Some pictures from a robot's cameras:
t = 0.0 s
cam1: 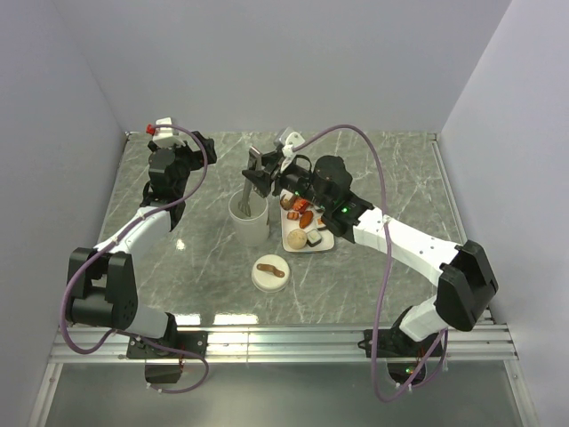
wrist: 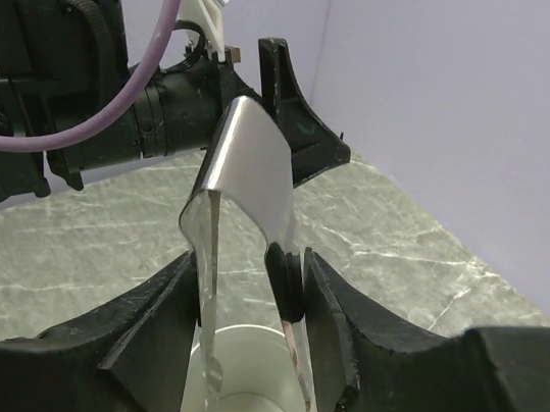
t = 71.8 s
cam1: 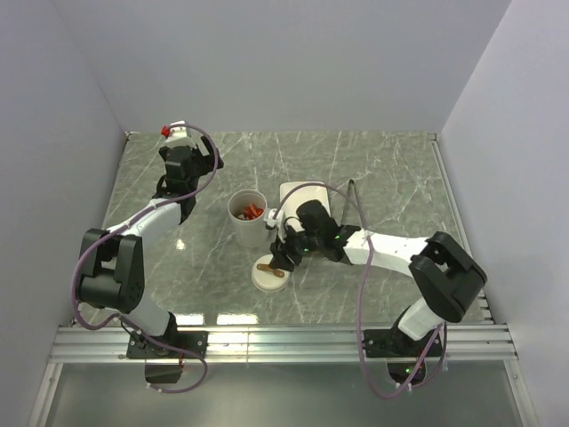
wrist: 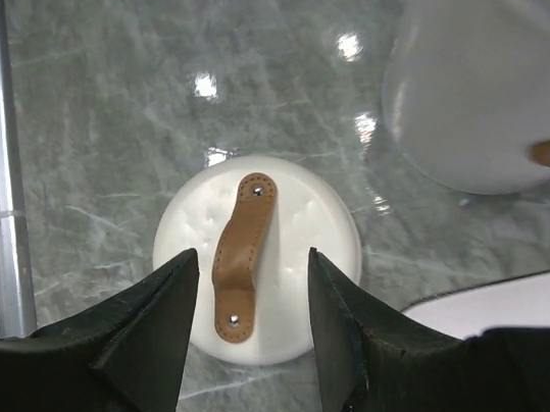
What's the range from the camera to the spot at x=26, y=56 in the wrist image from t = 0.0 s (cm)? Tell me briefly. It's 21 cm away.
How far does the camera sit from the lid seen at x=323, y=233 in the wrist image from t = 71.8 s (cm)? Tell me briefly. Estimated at 20 cm.
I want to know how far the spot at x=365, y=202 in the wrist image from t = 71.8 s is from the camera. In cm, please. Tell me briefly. It's about 22 cm away.
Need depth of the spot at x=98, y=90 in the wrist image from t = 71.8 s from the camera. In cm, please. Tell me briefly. 25 cm or so.
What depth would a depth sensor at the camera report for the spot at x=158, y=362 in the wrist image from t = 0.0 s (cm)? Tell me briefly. About 9 cm.
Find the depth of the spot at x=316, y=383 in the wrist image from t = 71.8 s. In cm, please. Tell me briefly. 21 cm or so.
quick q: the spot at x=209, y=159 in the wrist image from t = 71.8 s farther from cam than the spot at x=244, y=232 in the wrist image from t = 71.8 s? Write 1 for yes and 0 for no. 1
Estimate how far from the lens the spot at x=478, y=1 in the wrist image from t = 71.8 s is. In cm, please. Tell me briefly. It's about 10 cm away.
